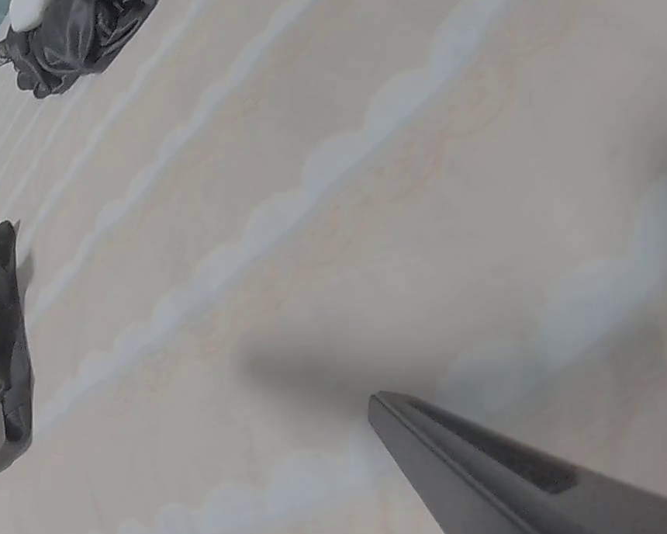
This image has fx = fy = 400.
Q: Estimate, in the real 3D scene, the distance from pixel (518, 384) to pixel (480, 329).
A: About 1.6 cm
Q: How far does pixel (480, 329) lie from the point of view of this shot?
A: About 10.2 cm
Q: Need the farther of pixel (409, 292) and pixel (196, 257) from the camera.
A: Pixel (196, 257)
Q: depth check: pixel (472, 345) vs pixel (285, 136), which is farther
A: Pixel (285, 136)
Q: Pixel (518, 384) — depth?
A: About 9.5 cm
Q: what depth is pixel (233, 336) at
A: About 13.6 cm
